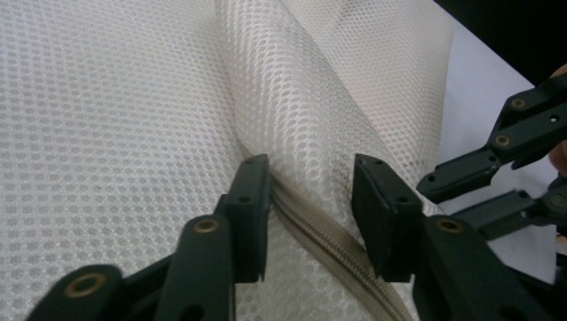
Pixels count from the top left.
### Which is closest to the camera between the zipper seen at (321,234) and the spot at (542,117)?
The zipper seen at (321,234) is closer to the camera.

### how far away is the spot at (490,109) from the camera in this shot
The depth is 12.6 inches.

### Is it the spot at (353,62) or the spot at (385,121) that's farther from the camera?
The spot at (353,62) is farther.

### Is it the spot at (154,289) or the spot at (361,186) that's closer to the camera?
The spot at (154,289) is nearer.

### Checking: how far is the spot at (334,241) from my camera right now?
Maybe 3.7 inches.

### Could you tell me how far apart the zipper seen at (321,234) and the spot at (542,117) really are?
My estimate is 5.2 inches.

